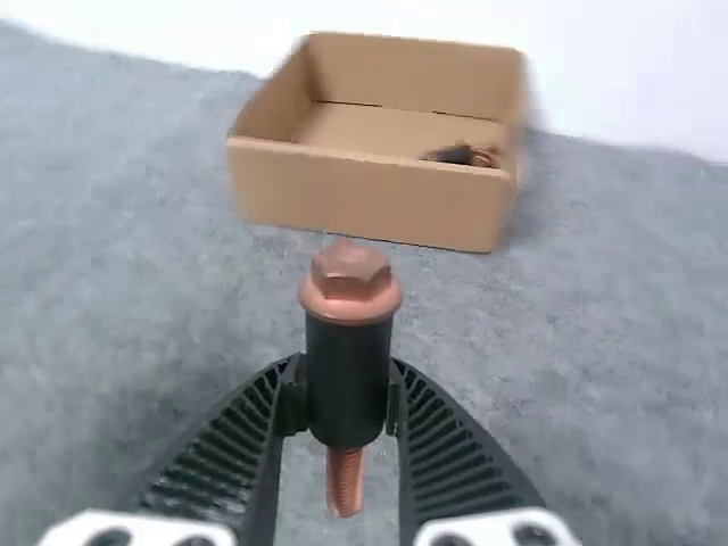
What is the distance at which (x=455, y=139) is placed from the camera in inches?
17.97

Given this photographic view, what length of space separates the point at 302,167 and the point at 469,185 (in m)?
0.11

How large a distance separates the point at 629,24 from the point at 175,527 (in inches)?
18.32

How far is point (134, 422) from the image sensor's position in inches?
10.62

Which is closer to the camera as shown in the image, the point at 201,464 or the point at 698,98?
the point at 201,464

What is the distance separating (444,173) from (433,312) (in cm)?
8.6

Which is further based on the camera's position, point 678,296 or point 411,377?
point 678,296

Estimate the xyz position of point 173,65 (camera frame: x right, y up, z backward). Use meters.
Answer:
(-0.209, 0.216, -0.534)

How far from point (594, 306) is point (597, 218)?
9.0cm

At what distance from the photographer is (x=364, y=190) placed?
339 mm

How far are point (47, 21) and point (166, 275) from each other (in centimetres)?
48.1

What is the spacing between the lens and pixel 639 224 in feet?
1.25

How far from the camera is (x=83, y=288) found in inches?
12.96

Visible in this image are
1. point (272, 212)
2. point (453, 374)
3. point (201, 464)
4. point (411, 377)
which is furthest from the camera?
point (272, 212)

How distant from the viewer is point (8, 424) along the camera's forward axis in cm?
26.7

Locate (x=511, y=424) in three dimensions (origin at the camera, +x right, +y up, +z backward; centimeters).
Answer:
(7.2, -8.0, -27.1)

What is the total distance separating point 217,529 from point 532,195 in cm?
37.4

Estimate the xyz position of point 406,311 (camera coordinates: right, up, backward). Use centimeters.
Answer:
(2.0, -2.4, -32.2)

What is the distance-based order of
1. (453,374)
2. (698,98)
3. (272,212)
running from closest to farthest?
(453,374) < (272,212) < (698,98)

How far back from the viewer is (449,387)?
0.29 metres

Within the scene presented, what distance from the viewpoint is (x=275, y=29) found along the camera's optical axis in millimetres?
514

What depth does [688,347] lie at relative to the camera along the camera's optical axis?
12.06 inches

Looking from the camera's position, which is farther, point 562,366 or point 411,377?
point 562,366
